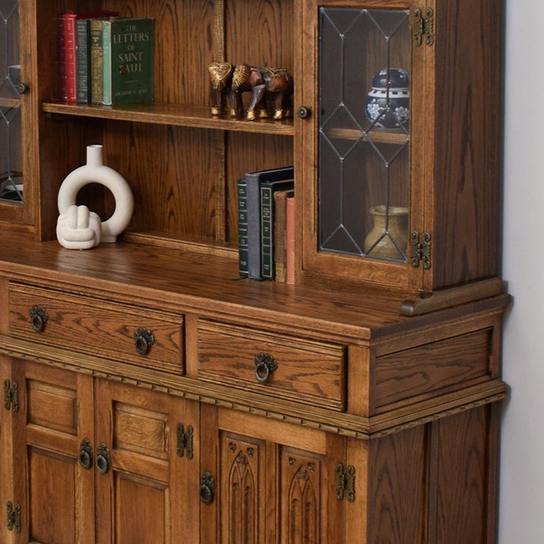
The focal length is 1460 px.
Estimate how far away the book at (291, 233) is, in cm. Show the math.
Edges: (291, 193), (290, 284)
Physical size ≈ 20.3 cm
Size in pixels = √((291 - 290)² + (284 - 193)²) = 91 px
Depth = focal length × physical size / size in pixels = 1460 × 20.3 / 91 = 325.7 cm
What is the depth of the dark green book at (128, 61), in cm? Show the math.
Edges: (127, 18), (127, 103)
Physical size ≈ 21.9 cm
Size in pixels = 103 - 18 = 85 px
Depth = focal length × physical size / size in pixels = 1460 × 21.9 / 85 = 376.2 cm
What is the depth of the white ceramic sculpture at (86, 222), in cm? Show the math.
Edges: (95, 145), (95, 246)
Physical size ≈ 26.3 cm
Size in pixels = 246 - 145 = 101 px
Depth = focal length × physical size / size in pixels = 1460 × 26.3 / 101 = 380.2 cm
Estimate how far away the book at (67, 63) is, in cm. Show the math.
Edges: (67, 12), (67, 103)
Physical size ≈ 23.7 cm
Size in pixels = 103 - 12 = 91 px
Depth = focal length × physical size / size in pixels = 1460 × 23.7 / 91 = 380.2 cm
